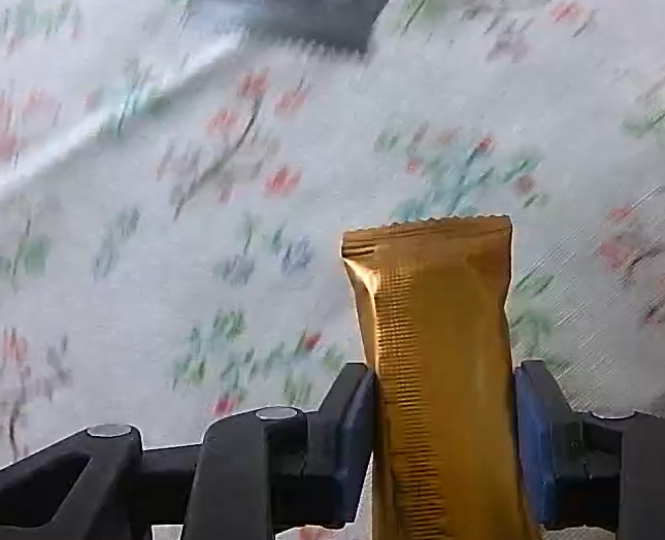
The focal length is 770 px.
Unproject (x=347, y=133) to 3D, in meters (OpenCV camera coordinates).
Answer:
(0.005, -0.044, 0.246)

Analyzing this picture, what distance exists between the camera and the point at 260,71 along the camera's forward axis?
0.265 m

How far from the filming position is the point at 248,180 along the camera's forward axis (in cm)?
24.5

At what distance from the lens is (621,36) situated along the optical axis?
24.6cm

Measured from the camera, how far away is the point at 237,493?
0.080 m

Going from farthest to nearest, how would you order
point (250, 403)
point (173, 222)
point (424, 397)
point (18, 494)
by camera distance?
point (173, 222) → point (250, 403) → point (424, 397) → point (18, 494)

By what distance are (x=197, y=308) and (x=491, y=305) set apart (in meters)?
0.120

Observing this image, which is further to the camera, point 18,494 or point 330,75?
point 330,75

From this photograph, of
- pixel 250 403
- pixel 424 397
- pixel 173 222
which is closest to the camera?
pixel 424 397

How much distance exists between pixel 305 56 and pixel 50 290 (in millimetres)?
119

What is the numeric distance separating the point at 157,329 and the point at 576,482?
6.25 inches

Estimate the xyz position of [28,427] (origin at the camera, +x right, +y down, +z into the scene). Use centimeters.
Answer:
(-9.3, 4.8, 21.8)

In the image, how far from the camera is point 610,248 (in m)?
0.210

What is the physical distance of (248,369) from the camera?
21.4 cm

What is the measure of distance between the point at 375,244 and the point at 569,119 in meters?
0.127

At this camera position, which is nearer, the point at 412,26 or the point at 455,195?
the point at 455,195

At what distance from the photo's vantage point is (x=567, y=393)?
19.3 cm

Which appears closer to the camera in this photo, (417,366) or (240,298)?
(417,366)

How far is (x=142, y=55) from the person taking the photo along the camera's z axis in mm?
282

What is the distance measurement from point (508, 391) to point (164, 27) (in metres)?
0.224

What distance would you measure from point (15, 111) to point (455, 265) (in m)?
0.220

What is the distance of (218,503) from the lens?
0.078m

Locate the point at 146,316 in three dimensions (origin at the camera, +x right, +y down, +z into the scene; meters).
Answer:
(-0.056, 0.015, 0.228)
